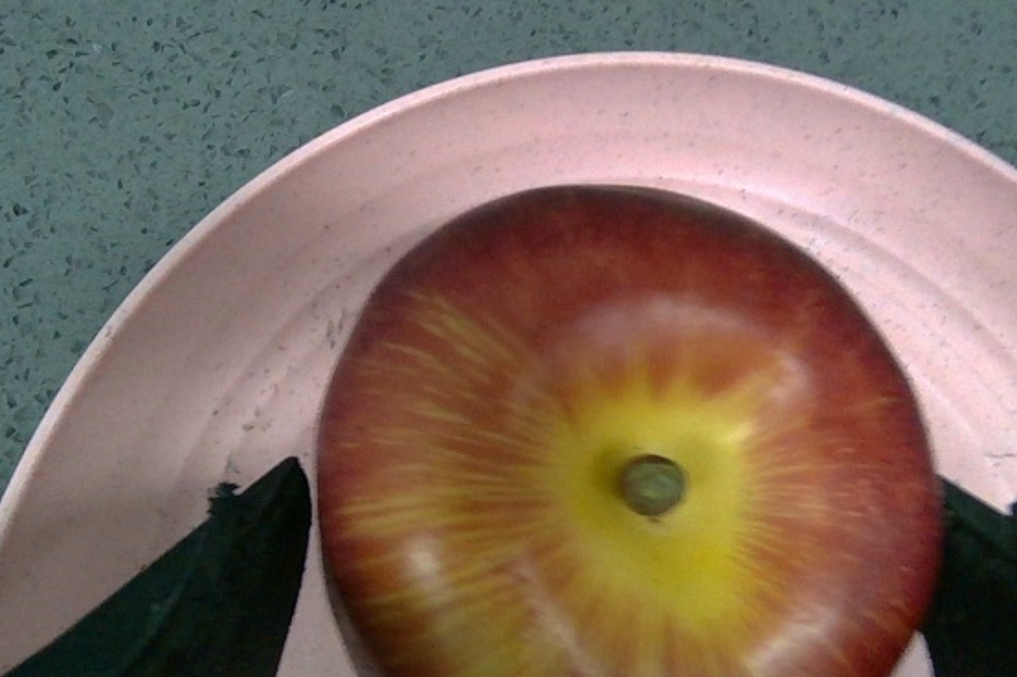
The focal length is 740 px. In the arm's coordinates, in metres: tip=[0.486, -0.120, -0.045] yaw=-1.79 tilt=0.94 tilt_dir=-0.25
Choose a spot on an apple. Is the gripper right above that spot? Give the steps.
Apple: pixel (634, 488)
Going straight down, the gripper lands at: (596, 484)
Error right in the picture ≈ -0.001 m
Error up in the picture ≈ -0.007 m
Picture right, in the arm's axes = (cos(yaw), sin(yaw)) = (cos(-1.79), sin(-1.79)) = (-0.217, -0.976)
Picture up, in the arm's axes = (-sin(yaw), cos(yaw)) = (0.976, -0.217)
Move = error right * picture right + error up * picture up = -0.001 * (-0.217, -0.976) + (-0.007) * (0.976, -0.217) = (-0.007, 0.002) m
New position = tip + move = (0.486, -0.120) + (-0.007, 0.002) = (0.479, -0.118) m
Length of the move = sqrt((-0.007)^2 + 0.002^2) = 0.007 m
Lined up (within 0.02 m)? 0.007 < 0.02, so yes
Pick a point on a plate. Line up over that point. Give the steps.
Plate: pixel (670, 122)
Going straight down, the gripper lands at: (596, 484)
Error right in the picture ≈ 0.018 m
Error up in the picture ≈ 0.074 m
Picture right, in the arm's axes = (cos(yaw), sin(yaw)) = (cos(-1.79), sin(-1.79)) = (-0.217, -0.976)
Picture up, in the arm's axes = (-sin(yaw), cos(yaw)) = (0.976, -0.217)
Move = error right * picture right + error up * picture up = 0.018 * (-0.217, -0.976) + 0.074 * (0.976, -0.217) = (0.068, -0.034) m
New position = tip + move = (0.486, -0.120) + (0.068, -0.034) = (0.554, -0.154) m
Length of the move = sqrt(0.068^2 + (-0.034)^2) = 0.076 m
Lined up already (within 0.02 m)? 0.076 >= 0.02, so no
